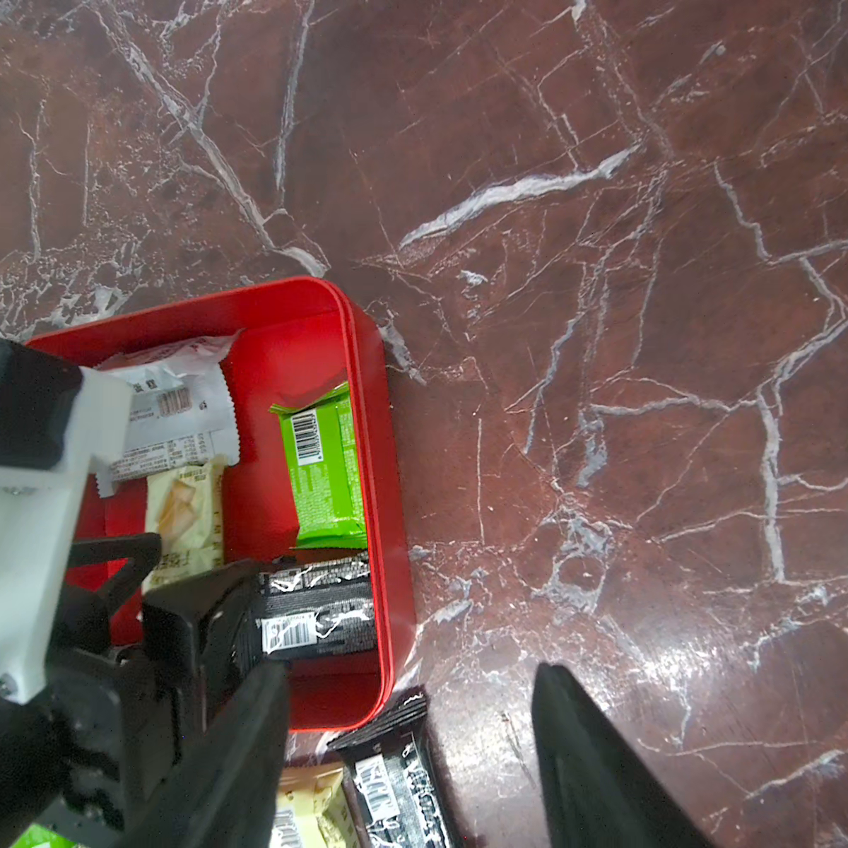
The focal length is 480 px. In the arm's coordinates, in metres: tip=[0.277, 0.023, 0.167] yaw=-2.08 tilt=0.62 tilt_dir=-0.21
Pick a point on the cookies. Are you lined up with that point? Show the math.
Cookies: pixel (324, 470)
Spot straight below the gripper: (473, 563)
Offset right in the picture ~ -0.076 m
Offset up in the picture ~ 0.044 m
Picture right, in the arm's axes = (cos(yaw), sin(yaw)) = (cos(-2.08), sin(-2.08)) = (-0.487, -0.873)
Picture up, in the arm's axes = (-sin(yaw), cos(yaw)) = (0.873, -0.487)
Move = offset right * picture right + offset up * picture up = -0.076 * (-0.487, -0.873) + 0.044 * (0.873, -0.487) = (0.075, 0.045) m
Target = tip + move = (0.277, 0.023) + (0.075, 0.045) = (0.352, 0.068) m
Distance to move = sqrt(0.075**2 + 0.045**2) = 0.087 m
Lined up (within 0.02 m)? 0.087 >= 0.02, so no
